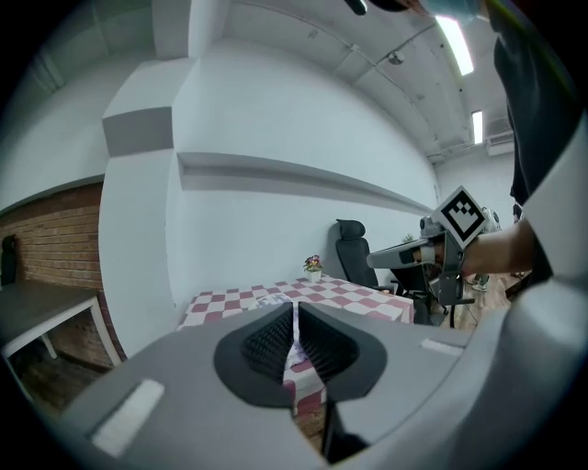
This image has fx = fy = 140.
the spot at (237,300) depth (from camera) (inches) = 22
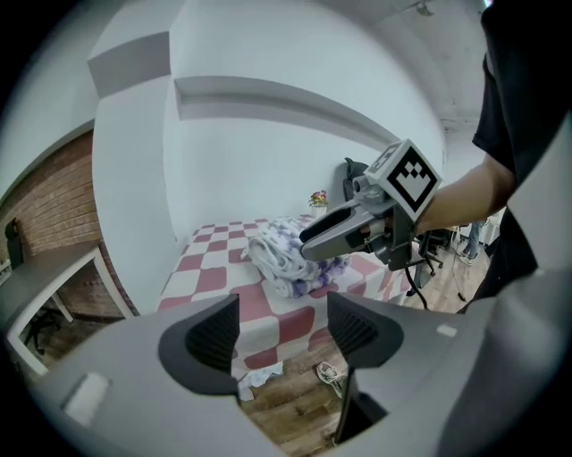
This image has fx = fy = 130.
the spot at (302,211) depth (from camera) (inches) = 35
